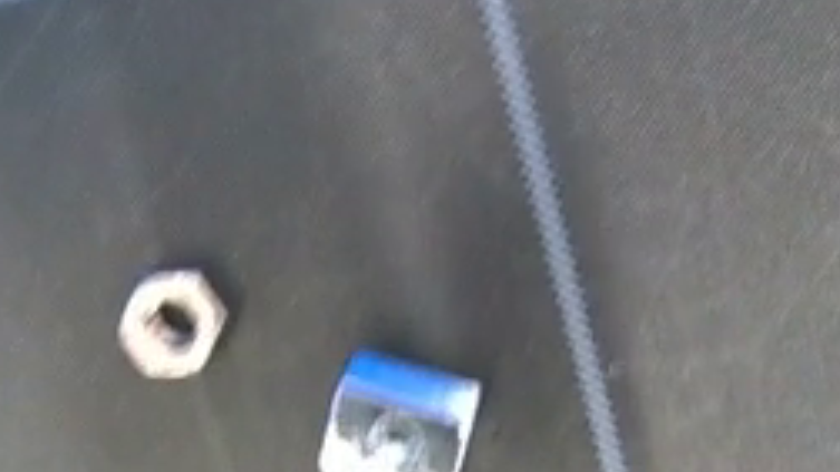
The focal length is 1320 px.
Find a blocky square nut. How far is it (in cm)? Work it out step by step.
Pixel: (403, 423)
Edge pixels: (330, 410), (465, 450)
Size in the image = √((465 - 330)² + (450 - 410)²) = 141 px
True size ≈ 2.0 cm
Depth = focal length · true size / size in the image = 1320 · 2.0 / 141 = 18.7 cm
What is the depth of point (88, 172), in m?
0.18
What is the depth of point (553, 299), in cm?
18.2
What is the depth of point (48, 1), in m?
0.18
